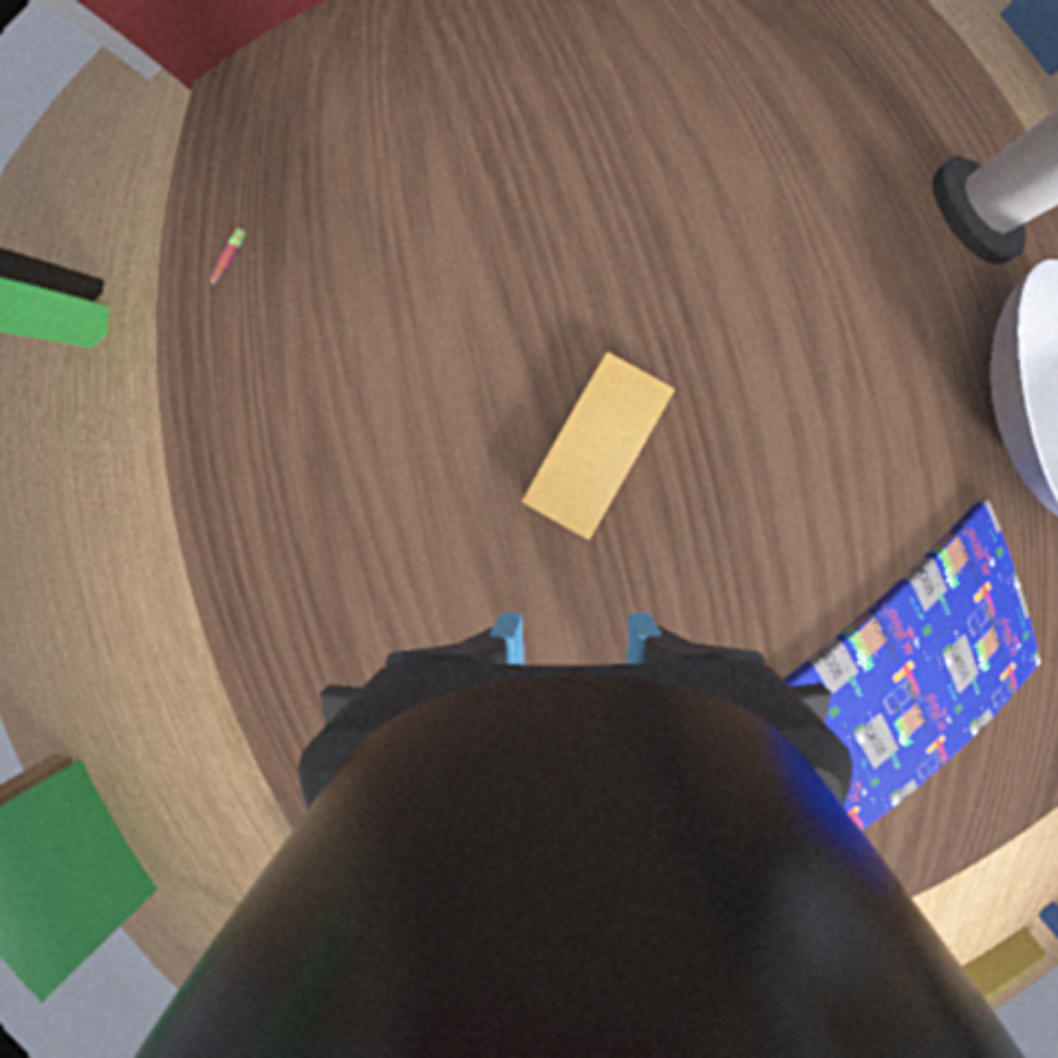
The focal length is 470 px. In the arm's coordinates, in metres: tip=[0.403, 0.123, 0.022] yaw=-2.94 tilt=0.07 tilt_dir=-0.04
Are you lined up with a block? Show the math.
Block: at (598, 446)
Where the gripper would land: (588, 571)
Gap right in the image ≈ 0.006 m
Gap up in the image ≈ 0.067 m
Image right, in the arm's axes = (cos(yaw), sin(yaw)) = (cos(-2.94), sin(-2.94)) = (-0.980, -0.200)
Image up, in the arm's axes = (-sin(yaw), cos(yaw)) = (0.200, -0.980)
Move = gap right * image right + gap up * image up = 0.006 * (-0.980, -0.200) + 0.067 * (0.200, -0.980) = (0.008, -0.067) m
Goal = tip + move = (0.403, 0.123) + (0.008, -0.067) = (0.411, 0.056) m
Length of the move = sqrt(0.008^2 + (-0.067)^2) = 0.067 m
Lined up (within 0.02 m)? 0.067 >= 0.02, so no
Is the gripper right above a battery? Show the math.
Battery: at (228, 256)
Where the gripper would land: (588, 571)
Gap right in the image ≈ -0.268 m
Gap up in the image ≈ 0.228 m
Image right, in the arm's axes = (cos(yaw), sin(yaw)) = (cos(-2.94), sin(-2.94)) = (-0.980, -0.200)
Image up, in the arm's axes = (-sin(yaw), cos(yaw)) = (0.200, -0.980)
Move = gap right * image right + gap up * image up = -0.268 * (-0.980, -0.200) + 0.228 * (0.200, -0.980) = (0.308, -0.170) m
Goal = tip + move = (0.403, 0.123) + (0.308, -0.170) = (0.711, -0.047) m
Length of the move = sqrt(0.308^2 + (-0.170)^2) = 0.352 m
Lined up (within 0.02 m)? 0.352 >= 0.02, so no
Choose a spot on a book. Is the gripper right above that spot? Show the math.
Book: at (926, 664)
Where the gripper would land: (588, 571)
Gap right in the image ≈ 0.224 m
Gap up in the image ≈ -0.064 m
Image right, in the arm's axes = (cos(yaw), sin(yaw)) = (cos(-2.94), sin(-2.94)) = (-0.980, -0.200)
Image up, in the arm's axes = (-sin(yaw), cos(yaw)) = (0.200, -0.980)
Move = gap right * image right + gap up * image up = 0.224 * (-0.980, -0.200) + (-0.064) * (0.200, -0.980) = (-0.232, 0.018) m
Goal = tip + move = (0.403, 0.123) + (-0.232, 0.018) = (0.171, 0.141) m
Length of the move = sqrt((-0.232)^2 + 0.018^2) = 0.233 m
Lined up (within 0.02 m)? 0.233 >= 0.02, so no
